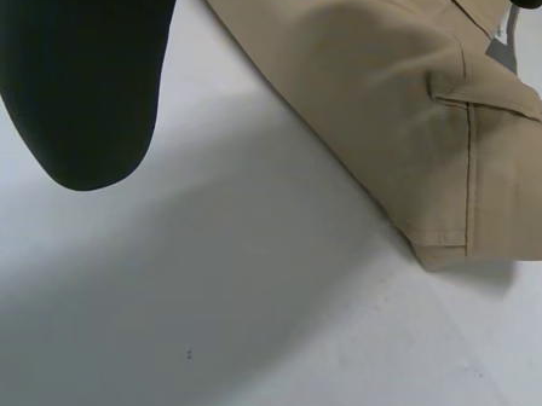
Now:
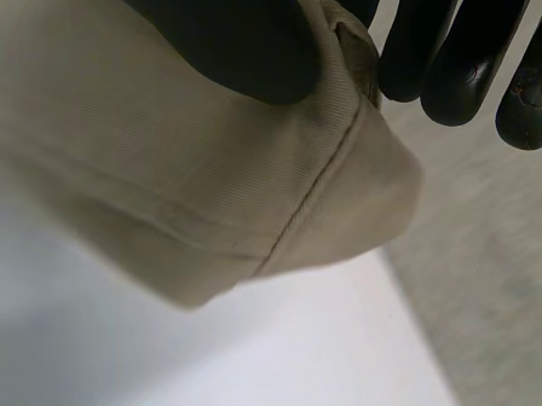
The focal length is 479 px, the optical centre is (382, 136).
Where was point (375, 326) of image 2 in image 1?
out of view
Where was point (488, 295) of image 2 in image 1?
out of view
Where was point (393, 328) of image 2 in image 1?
out of view
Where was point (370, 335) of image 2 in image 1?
out of view
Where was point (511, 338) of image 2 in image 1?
out of view
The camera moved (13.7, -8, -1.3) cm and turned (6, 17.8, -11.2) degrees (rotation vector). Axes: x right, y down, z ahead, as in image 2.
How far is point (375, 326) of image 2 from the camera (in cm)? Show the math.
Match in image 1: out of view, so can't triangulate
Estimated depth ≈ 60.9 cm
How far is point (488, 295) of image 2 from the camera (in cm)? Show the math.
Match in image 1: out of view, so can't triangulate
Estimated depth ≈ 66.3 cm
